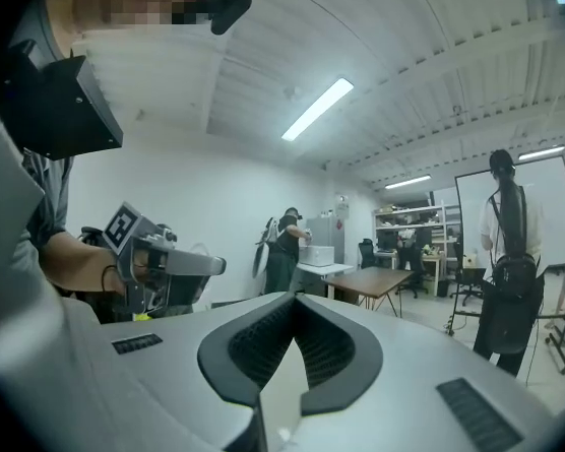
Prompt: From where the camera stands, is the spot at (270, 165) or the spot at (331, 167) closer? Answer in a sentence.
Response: Out of the spot at (270, 165) and the spot at (331, 167), closest to the camera is the spot at (270, 165).

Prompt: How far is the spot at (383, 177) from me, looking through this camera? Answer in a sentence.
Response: The z-distance from the camera to the spot at (383, 177) is 5.25 m.

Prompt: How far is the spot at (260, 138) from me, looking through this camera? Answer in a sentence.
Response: From the lens, the spot at (260, 138) is about 3.55 m away.

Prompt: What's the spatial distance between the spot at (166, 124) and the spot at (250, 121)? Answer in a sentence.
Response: The real-world distance between the spot at (166, 124) and the spot at (250, 121) is approximately 1.87 m.

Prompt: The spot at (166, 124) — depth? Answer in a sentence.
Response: The spot at (166, 124) has a depth from the camera of 2.48 m.

